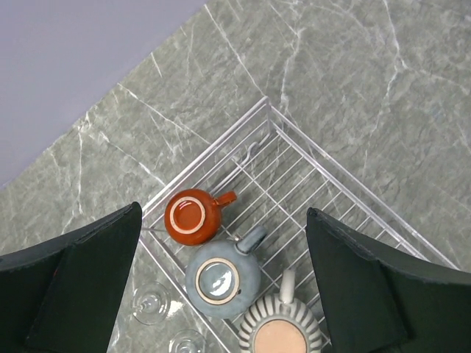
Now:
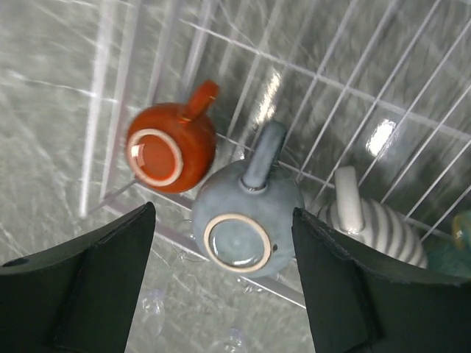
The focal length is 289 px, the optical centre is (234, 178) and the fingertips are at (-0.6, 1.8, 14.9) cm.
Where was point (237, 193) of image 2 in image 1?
[231, 250]
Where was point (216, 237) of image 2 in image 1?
[206, 272]
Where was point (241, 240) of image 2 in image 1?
[220, 280]
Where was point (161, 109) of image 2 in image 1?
[203, 193]
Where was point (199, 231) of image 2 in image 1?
[197, 264]
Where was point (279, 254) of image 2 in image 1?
[239, 298]
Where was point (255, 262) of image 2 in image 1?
[222, 298]
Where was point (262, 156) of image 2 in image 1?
[252, 237]
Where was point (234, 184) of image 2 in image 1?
[231, 245]
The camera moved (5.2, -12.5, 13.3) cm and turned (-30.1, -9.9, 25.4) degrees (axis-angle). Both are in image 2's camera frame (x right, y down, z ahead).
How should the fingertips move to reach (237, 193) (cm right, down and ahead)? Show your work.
Match in image 1: (231, 250)
Lens distortion: small
Corrected for the turn = (231, 250) rotated by (30.1, 9.9, -25.4) degrees = (279, 82)
Shift in y = 82 - 193 = -111 px
Pixels from centre = 82 - 178 = -96 px
Depth = (focal length * move down - pixels from centre * move ahead) / shift = (289 * (-12.5) - (-96) * 13.3) / (-111) = (-3612.5 - (-1276.8)) / (-111) = -2335.7 / (-111) = 21.0 cm
Right of the camera = (x - centre x) * depth / focal length = (237 - 234) * 21.0 / 289 = 0.2 cm
Down from the camera = (y - centre y) * depth / focal length = (193 - 178) * 21.0 / 289 = 1.1 cm
Offset = (right, down, depth) - fingertips = (0.2, 1.1, 21.0) - (-0.6, 1.8, 14.9) = (0.8, -0.7, 6.1) cm
Would the fingertips close on that exact spot? no
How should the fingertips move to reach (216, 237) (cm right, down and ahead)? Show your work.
Match in image 1: (206, 272)
Lens distortion: small
Corrected for the turn = (206, 272) rotated by (30.1, 9.9, -25.4) degrees = (264, 112)
Shift in y = 112 - 237 = -125 px
Pixels from centre = 112 - 178 = -66 px
Depth = (focal length * move down - pixels from centre * move ahead) / shift = (289 * (-12.5) - (-66) * 13.3) / (-125) = (-3612.5 - (-877.8)) / (-125) = -2734.7 / (-125) = 21.9 cm
Right of the camera = (x - centre x) * depth / focal length = (216 - 234) * 21.9 / 289 = -1.4 cm
Down from the camera = (y - centre y) * depth / focal length = (237 - 178) * 21.9 / 289 = 4.5 cm
Offset = (right, down, depth) - fingertips = (-1.4, 4.5, 21.9) - (-0.6, 1.8, 14.9) = (-0.8, 2.7, 7.0) cm
Would the fingertips close on that exact spot? no
